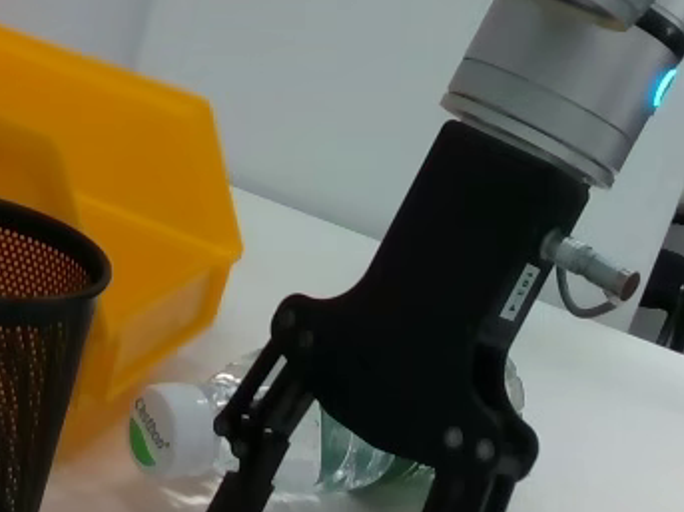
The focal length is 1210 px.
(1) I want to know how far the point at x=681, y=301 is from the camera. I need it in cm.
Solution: 236.2 cm
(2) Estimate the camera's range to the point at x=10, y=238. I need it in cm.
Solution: 37.6 cm
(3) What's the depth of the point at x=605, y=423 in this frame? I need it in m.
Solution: 0.654 m
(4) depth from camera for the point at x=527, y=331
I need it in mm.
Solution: 767 mm
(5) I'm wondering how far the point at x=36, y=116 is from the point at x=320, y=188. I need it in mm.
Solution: 361 mm
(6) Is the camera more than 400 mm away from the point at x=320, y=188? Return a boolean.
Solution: True
